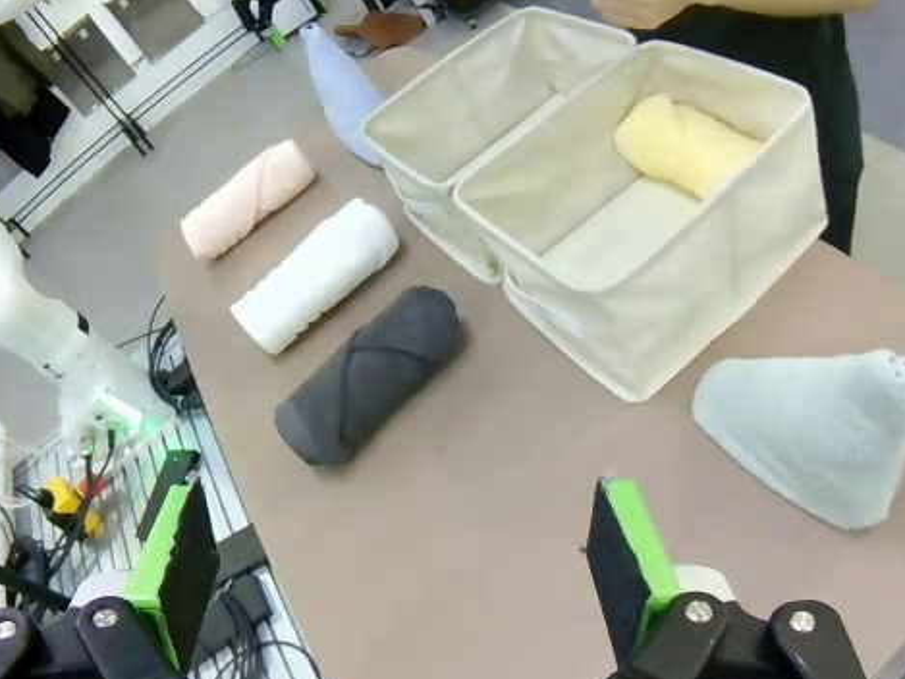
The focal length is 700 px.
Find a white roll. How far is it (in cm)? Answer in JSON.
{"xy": [354, 242], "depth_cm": 80.0}
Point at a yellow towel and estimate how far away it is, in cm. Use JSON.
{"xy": [670, 141], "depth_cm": 64.9}
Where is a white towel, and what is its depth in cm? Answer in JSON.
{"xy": [821, 427], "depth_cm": 35.8}
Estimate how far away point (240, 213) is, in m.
1.02
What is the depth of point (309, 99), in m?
3.41
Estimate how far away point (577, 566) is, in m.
0.51
